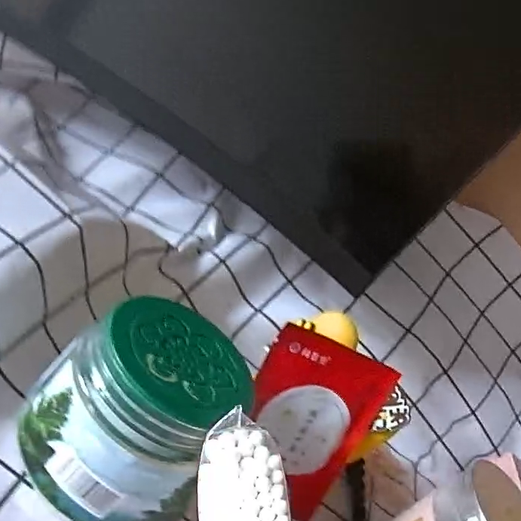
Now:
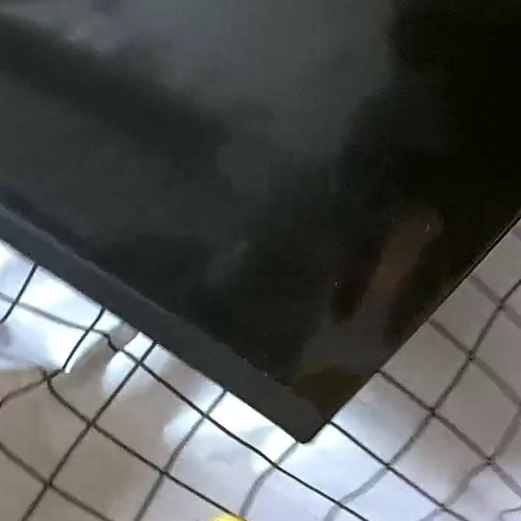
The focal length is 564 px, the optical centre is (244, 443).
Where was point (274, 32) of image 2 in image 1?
[377, 71]
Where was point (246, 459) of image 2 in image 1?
hidden
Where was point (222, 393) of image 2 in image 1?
[272, 302]
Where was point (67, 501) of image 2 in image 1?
hidden
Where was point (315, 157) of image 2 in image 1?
[386, 133]
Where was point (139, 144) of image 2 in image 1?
[292, 111]
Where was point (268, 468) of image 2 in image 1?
hidden
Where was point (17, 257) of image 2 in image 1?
[137, 190]
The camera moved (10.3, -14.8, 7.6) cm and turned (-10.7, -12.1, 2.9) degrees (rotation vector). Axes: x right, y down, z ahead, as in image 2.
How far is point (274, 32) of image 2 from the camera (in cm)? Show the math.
Match in image 1: (377, 71)
Lens distortion: too large to triangulate
Estimated depth: about 11.9 cm
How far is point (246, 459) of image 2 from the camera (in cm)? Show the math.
Match in image 1: hidden, so can't triangulate
Estimated depth: about 27.6 cm
